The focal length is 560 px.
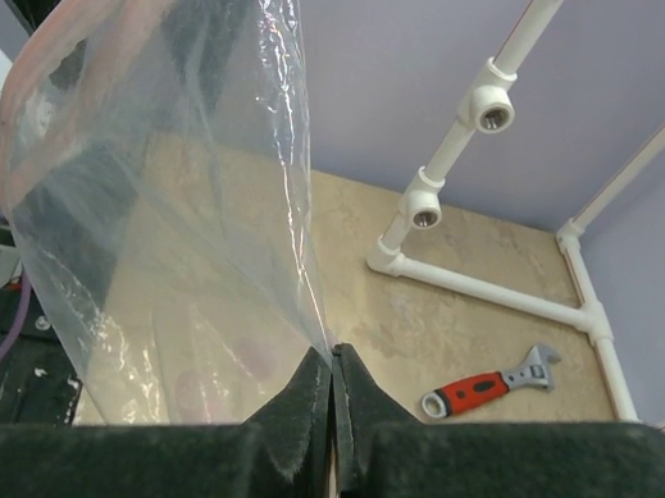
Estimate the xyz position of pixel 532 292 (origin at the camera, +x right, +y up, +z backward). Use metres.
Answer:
(0.311, -0.068, -0.861)

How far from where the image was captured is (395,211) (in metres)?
0.865

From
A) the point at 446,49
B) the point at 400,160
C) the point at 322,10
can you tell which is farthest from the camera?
the point at 400,160

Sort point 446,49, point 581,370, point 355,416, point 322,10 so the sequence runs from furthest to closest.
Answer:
point 581,370 → point 446,49 → point 322,10 → point 355,416

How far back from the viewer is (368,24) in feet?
2.341

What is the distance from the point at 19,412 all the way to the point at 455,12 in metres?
0.657

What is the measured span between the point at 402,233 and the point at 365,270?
9.0 centimetres

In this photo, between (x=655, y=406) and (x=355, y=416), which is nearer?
(x=355, y=416)

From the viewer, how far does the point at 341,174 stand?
0.895 m

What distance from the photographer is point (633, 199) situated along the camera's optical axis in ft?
2.930

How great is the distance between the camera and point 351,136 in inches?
33.17

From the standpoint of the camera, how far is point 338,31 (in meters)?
0.718

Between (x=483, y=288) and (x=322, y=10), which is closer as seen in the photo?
(x=322, y=10)

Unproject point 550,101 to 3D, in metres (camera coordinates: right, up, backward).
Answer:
(0.319, 0.216, -0.806)

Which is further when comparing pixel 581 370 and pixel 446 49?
pixel 581 370

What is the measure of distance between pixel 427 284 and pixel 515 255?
0.211 metres

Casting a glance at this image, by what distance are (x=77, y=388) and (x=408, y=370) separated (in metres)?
0.369

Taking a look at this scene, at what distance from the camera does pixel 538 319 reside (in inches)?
32.54

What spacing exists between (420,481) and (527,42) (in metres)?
0.543

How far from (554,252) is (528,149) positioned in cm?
19.7

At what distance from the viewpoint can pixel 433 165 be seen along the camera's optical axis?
627 mm

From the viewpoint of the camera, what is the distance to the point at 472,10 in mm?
701

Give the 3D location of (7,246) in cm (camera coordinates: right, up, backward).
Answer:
(-33.4, 0.3, -57.2)
